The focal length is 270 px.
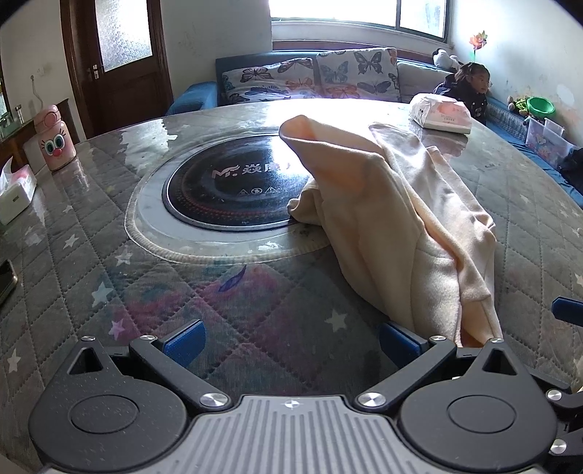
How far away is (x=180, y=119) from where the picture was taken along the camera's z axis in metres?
0.511

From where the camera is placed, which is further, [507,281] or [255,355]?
[507,281]

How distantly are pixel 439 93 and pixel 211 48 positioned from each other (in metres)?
1.588

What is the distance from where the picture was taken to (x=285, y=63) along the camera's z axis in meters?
1.469

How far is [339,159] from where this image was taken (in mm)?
193

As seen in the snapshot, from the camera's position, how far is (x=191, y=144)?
39.7 cm

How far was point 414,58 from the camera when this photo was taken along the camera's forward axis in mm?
1889

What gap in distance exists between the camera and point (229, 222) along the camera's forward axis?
25.5 cm

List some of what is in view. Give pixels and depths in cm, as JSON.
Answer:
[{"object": "quilted worktop", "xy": [91, 233], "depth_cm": 24.9}, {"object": "crumpled garment", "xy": [397, 222], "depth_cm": 16.9}, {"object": "round induction hob", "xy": [233, 186], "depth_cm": 30.1}]

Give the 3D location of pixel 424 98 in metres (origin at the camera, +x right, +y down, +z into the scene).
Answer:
(0.262, -0.316, 0.428)

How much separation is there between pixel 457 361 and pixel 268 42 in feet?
7.082

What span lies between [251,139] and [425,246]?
328 mm

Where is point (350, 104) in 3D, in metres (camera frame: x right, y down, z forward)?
(0.132, -0.352, 0.543)

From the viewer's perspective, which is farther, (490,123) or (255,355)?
(490,123)

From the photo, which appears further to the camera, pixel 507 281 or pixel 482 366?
pixel 507 281

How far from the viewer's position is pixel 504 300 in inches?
6.97

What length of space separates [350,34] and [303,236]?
2773mm

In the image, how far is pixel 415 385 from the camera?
0.066 meters
